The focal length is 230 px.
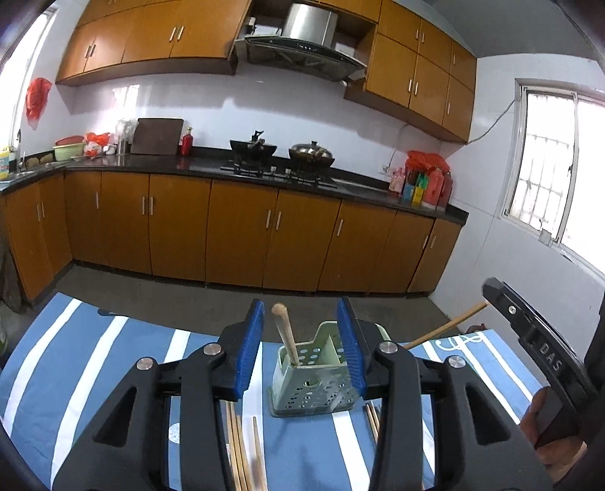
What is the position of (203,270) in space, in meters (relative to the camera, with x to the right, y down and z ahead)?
(-0.629, 0.159, 1.400)

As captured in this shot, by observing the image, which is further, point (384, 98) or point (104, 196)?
point (384, 98)

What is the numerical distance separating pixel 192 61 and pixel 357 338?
1.75 metres

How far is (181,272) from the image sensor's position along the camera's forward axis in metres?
1.38

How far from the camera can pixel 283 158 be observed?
170.0 cm

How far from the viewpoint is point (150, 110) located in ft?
4.41

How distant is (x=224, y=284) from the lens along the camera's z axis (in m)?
1.57

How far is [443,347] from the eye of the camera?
0.46 meters

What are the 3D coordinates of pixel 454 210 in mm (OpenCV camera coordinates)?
(1373, -313, 1759)

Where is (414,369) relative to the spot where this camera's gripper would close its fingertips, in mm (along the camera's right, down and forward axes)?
(38, 6, -68)

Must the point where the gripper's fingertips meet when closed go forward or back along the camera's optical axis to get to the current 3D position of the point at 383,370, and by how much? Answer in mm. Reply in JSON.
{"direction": "back", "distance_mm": 62}

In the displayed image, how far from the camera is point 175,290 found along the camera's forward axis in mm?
1363

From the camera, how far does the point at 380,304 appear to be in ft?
5.68

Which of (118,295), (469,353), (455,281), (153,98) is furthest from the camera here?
(455,281)

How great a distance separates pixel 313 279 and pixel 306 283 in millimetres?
51

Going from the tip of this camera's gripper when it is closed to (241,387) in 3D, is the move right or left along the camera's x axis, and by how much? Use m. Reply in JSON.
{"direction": "left", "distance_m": 0.020}

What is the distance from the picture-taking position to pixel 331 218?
1416mm

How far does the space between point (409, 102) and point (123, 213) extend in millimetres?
2103

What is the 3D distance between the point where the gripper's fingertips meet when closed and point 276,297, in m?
1.49

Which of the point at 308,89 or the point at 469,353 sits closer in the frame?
the point at 469,353

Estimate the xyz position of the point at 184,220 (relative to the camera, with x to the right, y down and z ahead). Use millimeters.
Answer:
(-683, -146, 1235)

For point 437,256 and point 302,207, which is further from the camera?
point 437,256

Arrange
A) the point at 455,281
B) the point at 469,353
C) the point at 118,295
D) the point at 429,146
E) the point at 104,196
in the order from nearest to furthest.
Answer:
the point at 469,353
the point at 104,196
the point at 118,295
the point at 455,281
the point at 429,146

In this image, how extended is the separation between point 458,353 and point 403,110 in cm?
173.8

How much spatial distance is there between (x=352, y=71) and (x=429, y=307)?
201.0cm

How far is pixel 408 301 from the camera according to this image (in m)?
1.85

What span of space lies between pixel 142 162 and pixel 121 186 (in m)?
0.22
